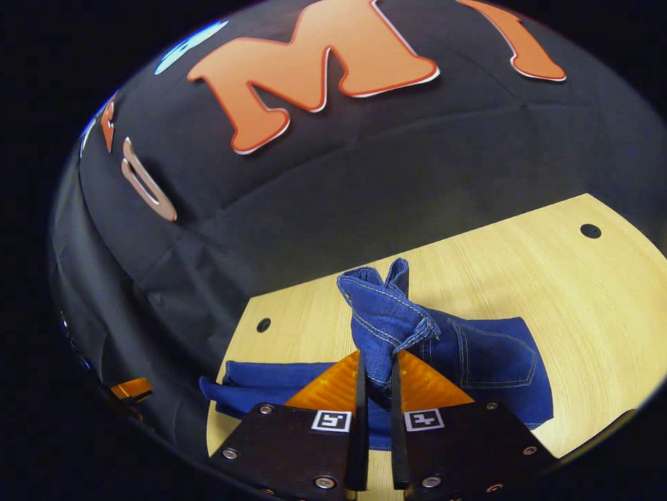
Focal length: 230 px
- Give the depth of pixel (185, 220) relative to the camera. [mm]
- 571 millimeters
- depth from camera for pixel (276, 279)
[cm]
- 69.9 centimeters
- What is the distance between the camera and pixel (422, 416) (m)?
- 0.057 meters
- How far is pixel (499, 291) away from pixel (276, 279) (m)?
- 0.604 meters
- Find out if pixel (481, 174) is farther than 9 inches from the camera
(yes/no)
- yes
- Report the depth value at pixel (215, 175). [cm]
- 45.7 centimeters
